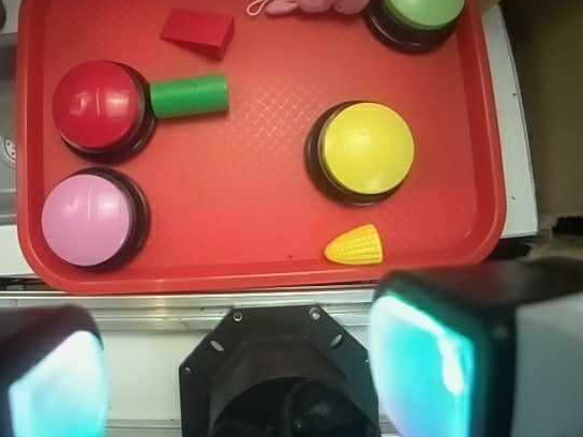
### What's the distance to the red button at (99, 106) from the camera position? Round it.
Roughly 11 in from the viewpoint.

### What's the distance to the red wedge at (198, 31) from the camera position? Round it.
Roughly 11 in from the viewpoint.

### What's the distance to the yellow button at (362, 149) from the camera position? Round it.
Roughly 10 in from the viewpoint.

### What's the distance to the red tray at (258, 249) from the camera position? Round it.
Roughly 12 in from the viewpoint.

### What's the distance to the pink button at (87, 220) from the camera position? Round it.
Roughly 11 in from the viewpoint.

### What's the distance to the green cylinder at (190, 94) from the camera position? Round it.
Roughly 11 in from the viewpoint.

